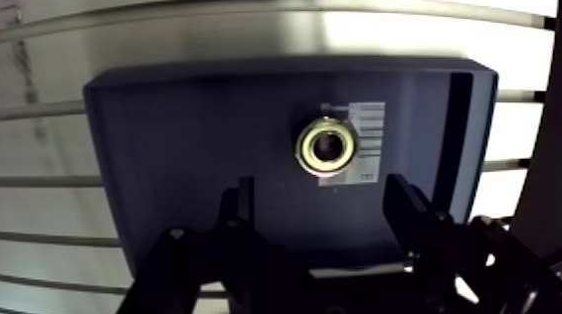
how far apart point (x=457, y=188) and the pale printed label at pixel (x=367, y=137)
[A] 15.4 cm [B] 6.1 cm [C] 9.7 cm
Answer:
[B] 6.1 cm
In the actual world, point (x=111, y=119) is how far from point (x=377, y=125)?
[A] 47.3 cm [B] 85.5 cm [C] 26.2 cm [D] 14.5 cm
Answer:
[D] 14.5 cm
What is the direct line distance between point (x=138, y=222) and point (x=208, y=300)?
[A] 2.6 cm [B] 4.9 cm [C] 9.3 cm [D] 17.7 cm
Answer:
[C] 9.3 cm
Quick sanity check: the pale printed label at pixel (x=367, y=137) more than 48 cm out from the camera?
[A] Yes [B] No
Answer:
[B] No
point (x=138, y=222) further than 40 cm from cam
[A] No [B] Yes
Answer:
[A] No
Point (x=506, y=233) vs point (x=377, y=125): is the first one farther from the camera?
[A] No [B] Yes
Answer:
[A] No
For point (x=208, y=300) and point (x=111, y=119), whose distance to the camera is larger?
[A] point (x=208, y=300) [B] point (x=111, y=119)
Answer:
[A] point (x=208, y=300)
